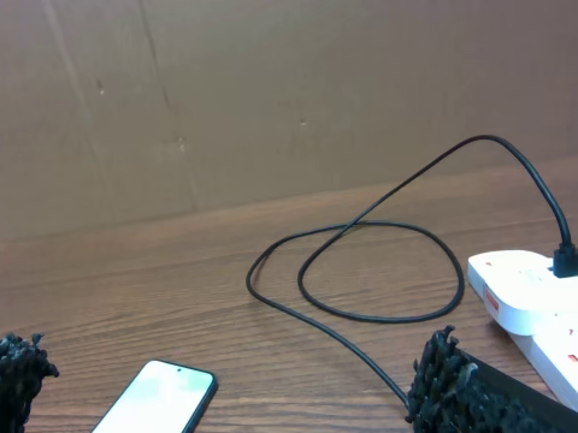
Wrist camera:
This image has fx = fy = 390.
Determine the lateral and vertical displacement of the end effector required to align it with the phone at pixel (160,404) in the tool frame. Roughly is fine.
0.06 meters to the left, 0.20 meters down
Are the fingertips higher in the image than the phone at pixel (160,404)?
yes
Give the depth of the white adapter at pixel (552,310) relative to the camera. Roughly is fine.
about 0.26 meters
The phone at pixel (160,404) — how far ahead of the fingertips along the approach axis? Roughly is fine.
about 0.15 meters
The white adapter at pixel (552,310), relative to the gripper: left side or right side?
right
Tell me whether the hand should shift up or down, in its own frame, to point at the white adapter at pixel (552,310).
down
